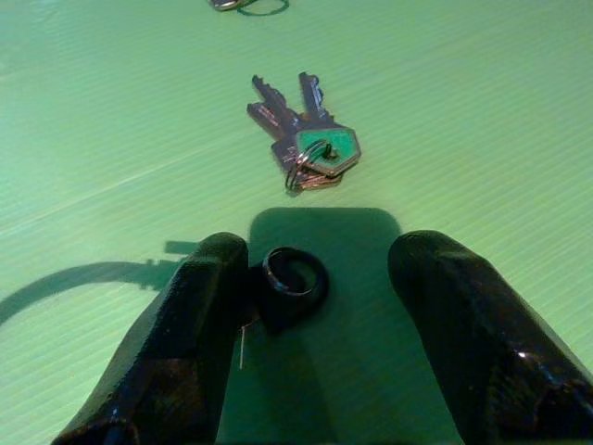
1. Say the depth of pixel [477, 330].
6.4 centimetres
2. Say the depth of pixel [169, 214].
12.2 centimetres
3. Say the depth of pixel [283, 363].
9.6 centimetres
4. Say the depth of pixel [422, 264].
8.5 centimetres
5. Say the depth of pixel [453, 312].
7.1 centimetres
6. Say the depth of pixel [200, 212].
12.3 centimetres
